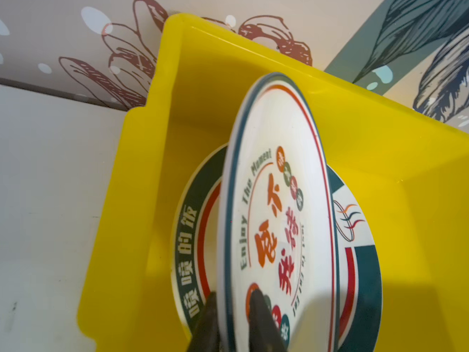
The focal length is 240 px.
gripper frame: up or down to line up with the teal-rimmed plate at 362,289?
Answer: down
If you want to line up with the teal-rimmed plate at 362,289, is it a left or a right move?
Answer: right
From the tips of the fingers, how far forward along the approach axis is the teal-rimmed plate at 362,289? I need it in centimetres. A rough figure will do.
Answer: ~8 centimetres
